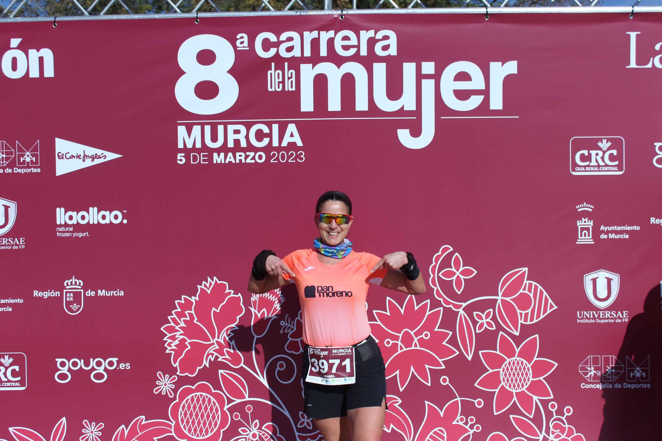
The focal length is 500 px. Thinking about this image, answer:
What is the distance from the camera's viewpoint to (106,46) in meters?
3.29

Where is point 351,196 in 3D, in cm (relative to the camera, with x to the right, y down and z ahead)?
(13, -16, 328)

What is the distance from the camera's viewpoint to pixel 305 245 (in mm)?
3320

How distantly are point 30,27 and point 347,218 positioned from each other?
8.25 ft

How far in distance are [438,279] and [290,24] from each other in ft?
6.33

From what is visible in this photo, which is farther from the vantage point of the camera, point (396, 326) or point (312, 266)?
point (396, 326)

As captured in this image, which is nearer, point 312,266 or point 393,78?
point 312,266

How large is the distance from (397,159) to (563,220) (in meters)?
1.15

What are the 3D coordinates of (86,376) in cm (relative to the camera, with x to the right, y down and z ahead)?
(-162, 104, 333)

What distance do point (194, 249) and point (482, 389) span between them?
211 cm

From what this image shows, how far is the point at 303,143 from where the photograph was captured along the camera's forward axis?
3.29m

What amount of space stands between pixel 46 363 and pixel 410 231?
257 centimetres

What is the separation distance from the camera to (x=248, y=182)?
3301 mm

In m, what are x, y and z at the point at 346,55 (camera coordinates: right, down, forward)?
(0.10, -1.07, 3.25)

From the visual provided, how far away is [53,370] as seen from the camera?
131 inches

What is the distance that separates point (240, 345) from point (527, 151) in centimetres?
227

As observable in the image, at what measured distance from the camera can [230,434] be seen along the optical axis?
3332 millimetres

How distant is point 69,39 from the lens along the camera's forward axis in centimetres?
329

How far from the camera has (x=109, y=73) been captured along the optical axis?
3297 millimetres

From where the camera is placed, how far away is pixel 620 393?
3.28 m
